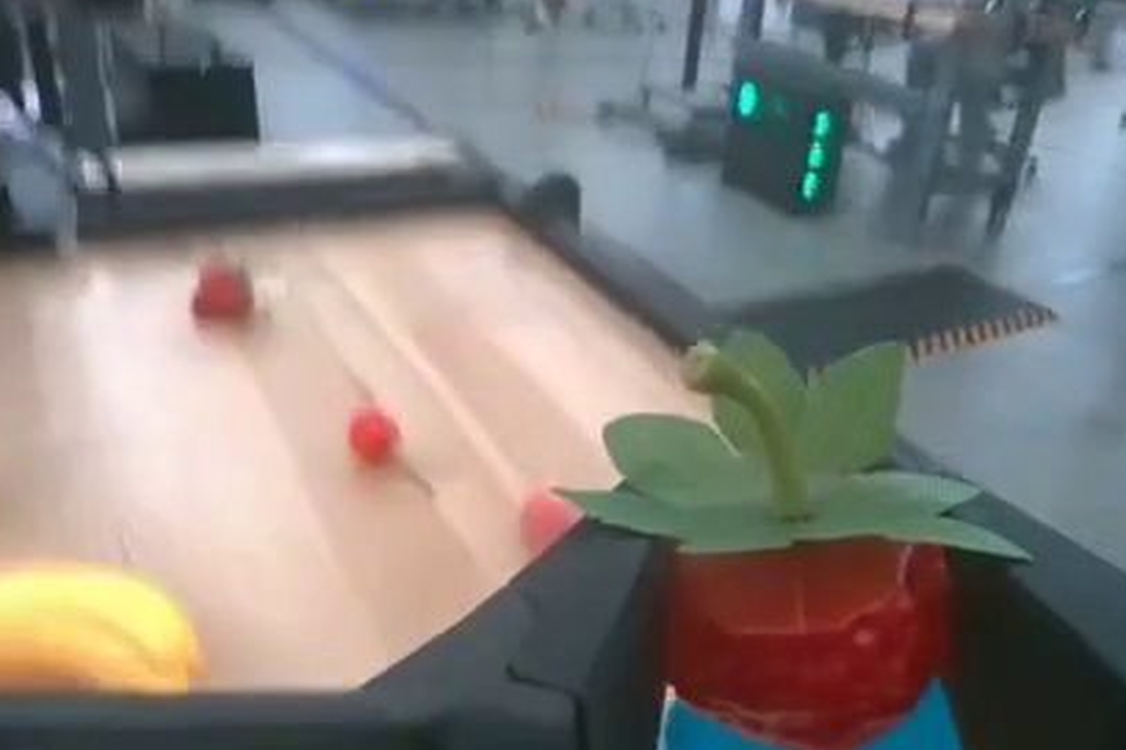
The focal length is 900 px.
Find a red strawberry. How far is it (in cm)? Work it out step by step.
Location: (811, 624)
Edge pixels: (670, 648), (947, 648)
Size in pixels = 947 - 670 = 277 px
Real size ~ 2.7 cm
Depth = focal length * real size / size in pixels = 900 * 2.7 / 277 = 8.8 cm
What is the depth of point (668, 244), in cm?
316.9
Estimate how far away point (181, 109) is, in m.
2.289
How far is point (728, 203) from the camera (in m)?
3.660
